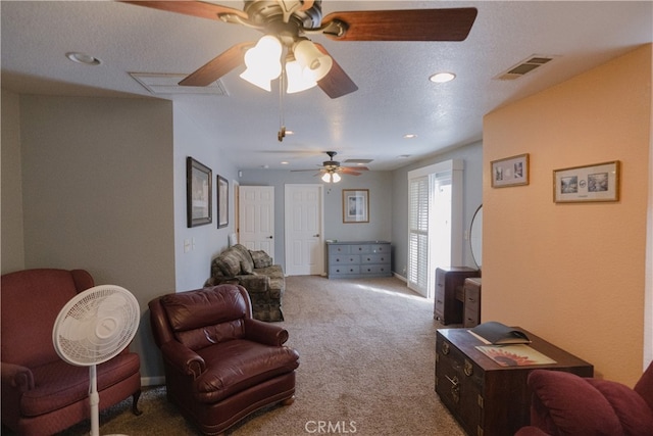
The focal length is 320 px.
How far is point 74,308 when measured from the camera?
1668 millimetres

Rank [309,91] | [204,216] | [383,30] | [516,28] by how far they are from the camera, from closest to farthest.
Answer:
[383,30], [516,28], [309,91], [204,216]

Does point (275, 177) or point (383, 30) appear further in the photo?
point (275, 177)

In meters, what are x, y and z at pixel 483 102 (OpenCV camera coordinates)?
(1.28, -0.94, 2.61)

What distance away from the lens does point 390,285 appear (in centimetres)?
618

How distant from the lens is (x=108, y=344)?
5.92ft

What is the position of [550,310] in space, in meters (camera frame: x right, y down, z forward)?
(1.60, 0.66, 2.28)

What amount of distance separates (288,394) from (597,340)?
2.07 metres

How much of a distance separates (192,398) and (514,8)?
2783mm

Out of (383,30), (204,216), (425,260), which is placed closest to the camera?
(383,30)

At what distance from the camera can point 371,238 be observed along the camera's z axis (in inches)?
286

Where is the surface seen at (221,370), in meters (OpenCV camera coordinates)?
(-0.68, 0.99, 2.08)

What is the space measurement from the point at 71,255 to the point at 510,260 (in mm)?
3573

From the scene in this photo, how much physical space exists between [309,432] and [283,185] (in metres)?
5.32

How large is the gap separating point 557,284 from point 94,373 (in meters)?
3.00

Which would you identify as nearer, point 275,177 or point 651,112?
point 651,112

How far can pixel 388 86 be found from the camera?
88.0 inches

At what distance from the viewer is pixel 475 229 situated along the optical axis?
4.17m

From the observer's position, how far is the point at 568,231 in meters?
2.14

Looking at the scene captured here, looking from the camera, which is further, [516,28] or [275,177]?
[275,177]

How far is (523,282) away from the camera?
99.1 inches

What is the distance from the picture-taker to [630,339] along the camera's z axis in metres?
1.78

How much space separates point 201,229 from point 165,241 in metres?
0.92
